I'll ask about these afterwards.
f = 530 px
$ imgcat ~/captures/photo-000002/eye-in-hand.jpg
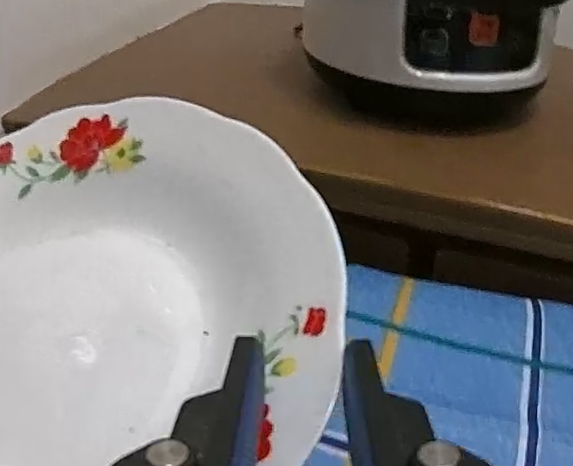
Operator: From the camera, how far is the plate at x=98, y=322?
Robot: Close to 16.4 cm.
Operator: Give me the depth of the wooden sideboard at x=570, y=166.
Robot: Estimated at 33.1 cm.
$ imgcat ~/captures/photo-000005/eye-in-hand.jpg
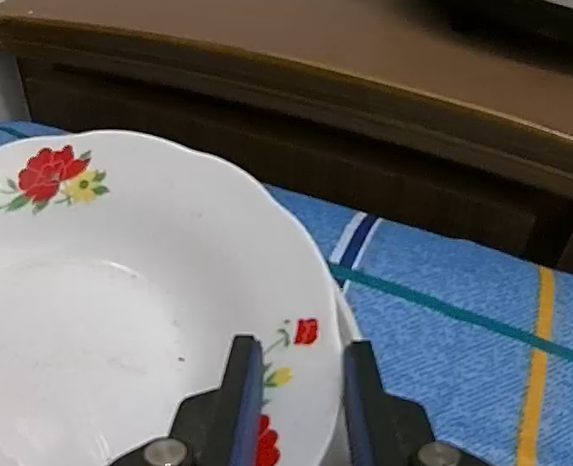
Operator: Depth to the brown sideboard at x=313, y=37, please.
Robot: Maybe 25.1 cm.
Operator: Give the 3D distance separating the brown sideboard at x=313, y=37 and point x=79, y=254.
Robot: About 15.6 cm, straight-line.
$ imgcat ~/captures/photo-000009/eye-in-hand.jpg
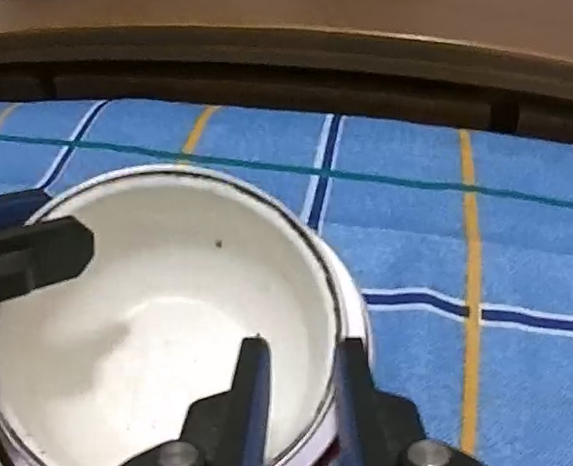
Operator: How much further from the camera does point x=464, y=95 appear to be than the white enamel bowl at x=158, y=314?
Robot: 13.9 cm.
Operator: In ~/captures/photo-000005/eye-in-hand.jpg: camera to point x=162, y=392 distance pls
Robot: Somewhere near 14.9 cm.
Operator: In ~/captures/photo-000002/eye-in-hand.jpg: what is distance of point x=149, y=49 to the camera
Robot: It's roughly 52.7 cm from the lens.
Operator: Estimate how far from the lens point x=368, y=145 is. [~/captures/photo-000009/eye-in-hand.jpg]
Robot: It's 29.5 cm away.
